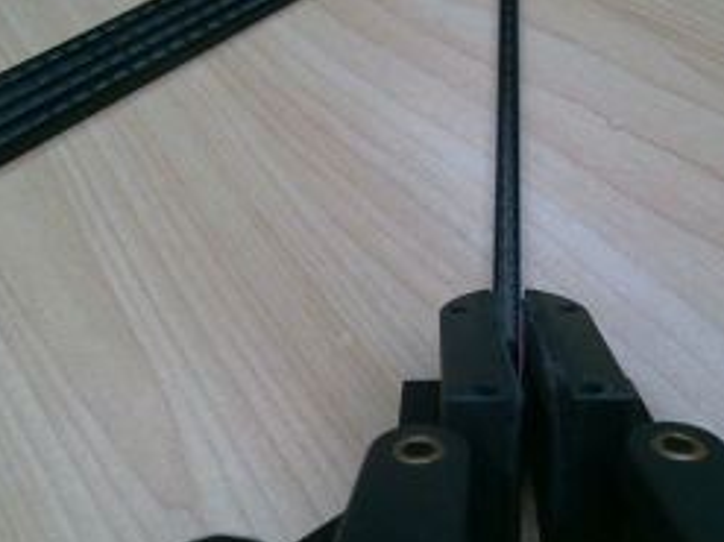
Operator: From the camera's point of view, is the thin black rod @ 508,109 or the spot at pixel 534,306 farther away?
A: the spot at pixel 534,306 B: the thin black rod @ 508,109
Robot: B
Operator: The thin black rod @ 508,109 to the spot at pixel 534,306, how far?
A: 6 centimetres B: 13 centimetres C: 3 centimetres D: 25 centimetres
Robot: A
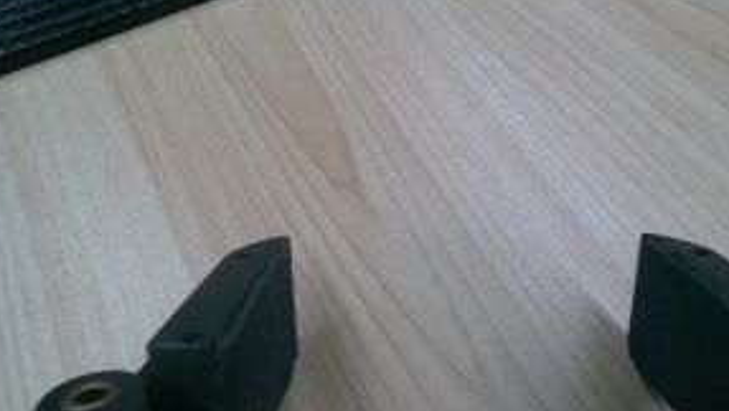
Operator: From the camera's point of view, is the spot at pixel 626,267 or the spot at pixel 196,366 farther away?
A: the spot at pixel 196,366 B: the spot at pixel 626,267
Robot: B
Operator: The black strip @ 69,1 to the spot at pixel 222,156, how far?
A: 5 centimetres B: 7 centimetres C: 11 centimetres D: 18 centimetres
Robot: B
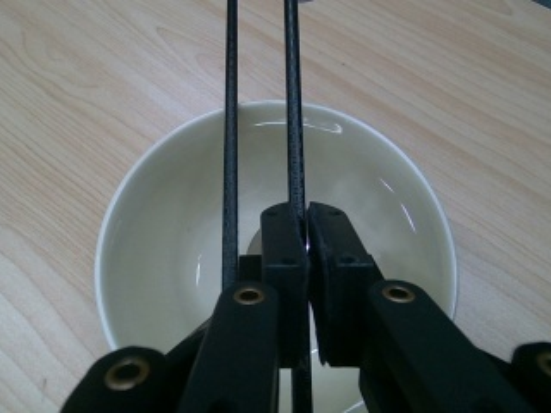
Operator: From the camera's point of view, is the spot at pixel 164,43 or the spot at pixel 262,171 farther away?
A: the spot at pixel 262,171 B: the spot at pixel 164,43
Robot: B
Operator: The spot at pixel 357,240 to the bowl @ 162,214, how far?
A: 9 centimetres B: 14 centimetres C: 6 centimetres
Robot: A
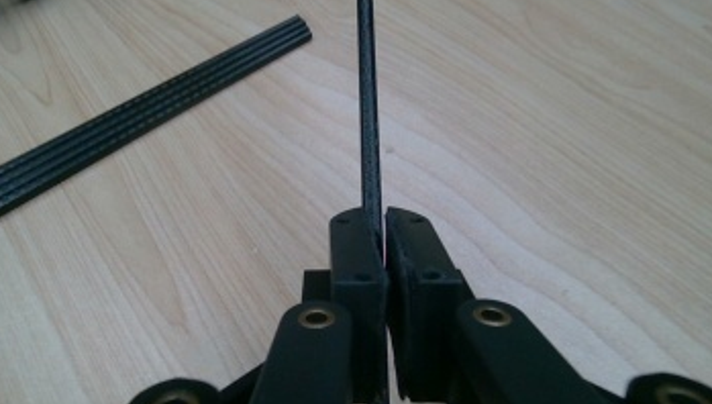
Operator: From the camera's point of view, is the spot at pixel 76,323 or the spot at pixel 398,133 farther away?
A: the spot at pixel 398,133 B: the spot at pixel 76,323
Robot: A
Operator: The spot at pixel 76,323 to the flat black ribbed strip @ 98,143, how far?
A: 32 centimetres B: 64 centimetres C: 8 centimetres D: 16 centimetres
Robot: C
